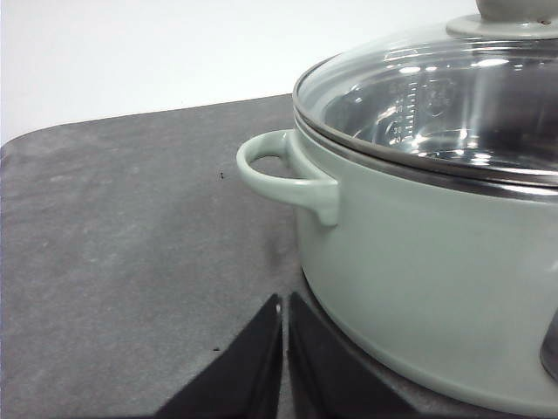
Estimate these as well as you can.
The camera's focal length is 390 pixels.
Q1. Give me the range from the camera to the surface at <124, 351>. I need it in cm. Leave out the unit.
A1. 26.8

Q2. From the surface at <292, 160>, how far is the surface at <57, 157>? I need it in cm. Leave out the unit.
A2. 49.5

Q3. Would you say the surface at <292, 160> lies more than 30 centimeters from where the camera is?
A3. no

Q4. Could you tell me how far apart the surface at <513, 310> and the surface at <264, 131> really are? I need it in cm. Leave out the unit.
A4. 47.8

Q5. Could you tell me how far apart the surface at <545, 280> and the surface at <112, 156> really are? I need it in cm. Leave out the unit.
A5. 54.8

Q6. The surface at <264, 131>: less than 100 centimeters from camera?
A6. yes

Q7. How far into the scene is the surface at <545, 280>, counting from the camera? I need it in cm. Leave out the unit.
A7. 14.0

Q8. camera-to-surface at <57, 157> minus camera-to-surface at <513, 310>? I need it in cm. Leave out the unit.
A8. 42.6

